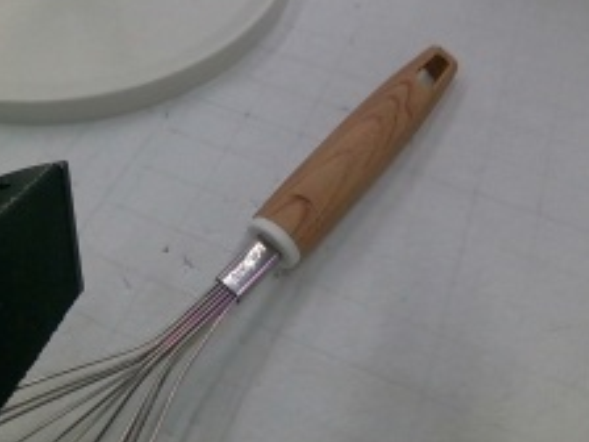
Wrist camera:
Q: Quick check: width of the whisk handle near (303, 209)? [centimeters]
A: Close to 2.2 centimeters.
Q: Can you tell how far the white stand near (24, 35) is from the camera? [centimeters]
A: Close to 24.7 centimeters.
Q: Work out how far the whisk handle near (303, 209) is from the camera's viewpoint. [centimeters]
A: 18.6 centimeters, roughly.
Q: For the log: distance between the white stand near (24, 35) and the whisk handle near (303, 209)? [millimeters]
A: It comes to 151 millimeters.
